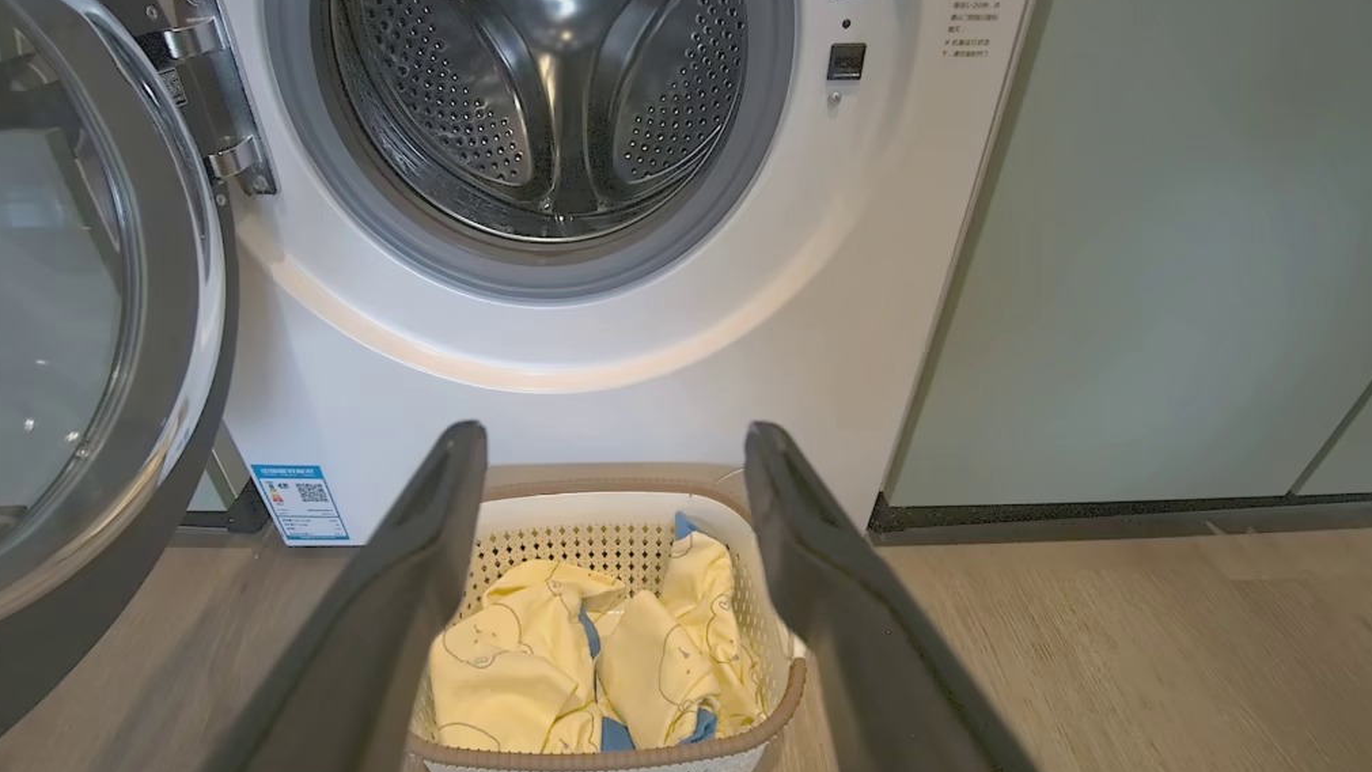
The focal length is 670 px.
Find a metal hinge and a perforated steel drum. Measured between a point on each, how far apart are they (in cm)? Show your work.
Metal hinge: pixel (215, 84), depth ≈ 42.1 cm
Perforated steel drum: pixel (548, 52), depth ≈ 42.7 cm
Gap across the image ≈ 21.6 cm
Depth gap = 42.7 - 42.1 = 0.6 cm
Straight-line distance = √(gap across the image² + depth gap²) = √(21.6² + 0.6²) = 21.6 cm
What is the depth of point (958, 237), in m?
0.482
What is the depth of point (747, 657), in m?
0.525
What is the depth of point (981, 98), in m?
0.415
